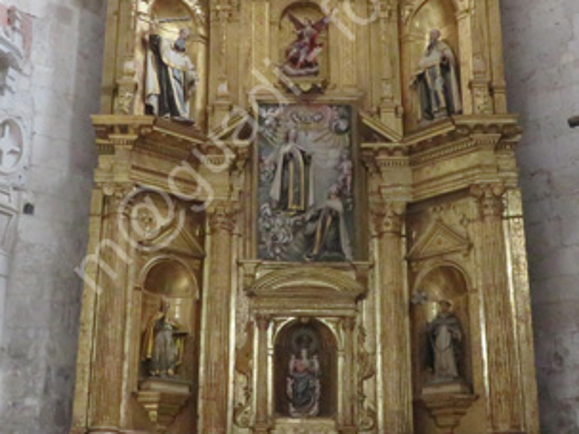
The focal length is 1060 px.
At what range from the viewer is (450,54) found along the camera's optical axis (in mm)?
12277

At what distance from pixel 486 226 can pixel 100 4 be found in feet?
17.3

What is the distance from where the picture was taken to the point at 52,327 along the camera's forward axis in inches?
446

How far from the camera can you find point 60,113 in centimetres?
1194

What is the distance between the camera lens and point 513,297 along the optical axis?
11111mm

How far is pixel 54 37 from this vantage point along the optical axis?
39.7ft

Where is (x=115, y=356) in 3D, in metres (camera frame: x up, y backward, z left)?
(-1.42, -11.00, 1.78)

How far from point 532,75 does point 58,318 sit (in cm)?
600

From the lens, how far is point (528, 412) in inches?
423

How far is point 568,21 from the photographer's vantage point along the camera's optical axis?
1205 cm

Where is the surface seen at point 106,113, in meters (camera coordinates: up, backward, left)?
(1.14, -11.63, 2.03)

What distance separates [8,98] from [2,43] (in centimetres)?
66

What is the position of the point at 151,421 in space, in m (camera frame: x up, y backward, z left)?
(-2.14, -11.38, 1.45)

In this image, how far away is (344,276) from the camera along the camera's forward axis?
11.9m

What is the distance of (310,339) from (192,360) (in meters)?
1.33

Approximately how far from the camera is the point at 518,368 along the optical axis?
1089 cm

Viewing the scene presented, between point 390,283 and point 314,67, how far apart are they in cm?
283

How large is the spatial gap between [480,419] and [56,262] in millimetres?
4750
